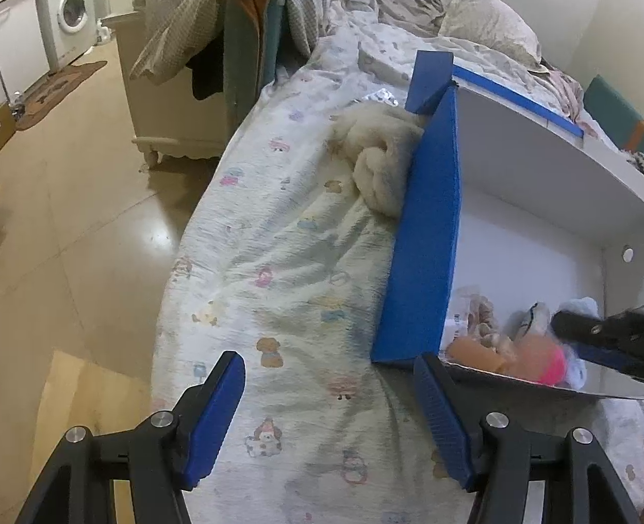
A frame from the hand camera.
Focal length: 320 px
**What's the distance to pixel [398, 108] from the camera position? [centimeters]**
35.6 cm

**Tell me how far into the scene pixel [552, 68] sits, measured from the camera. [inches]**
34.3 in

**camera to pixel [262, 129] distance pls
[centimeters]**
36.4 cm

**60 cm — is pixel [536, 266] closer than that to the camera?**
yes

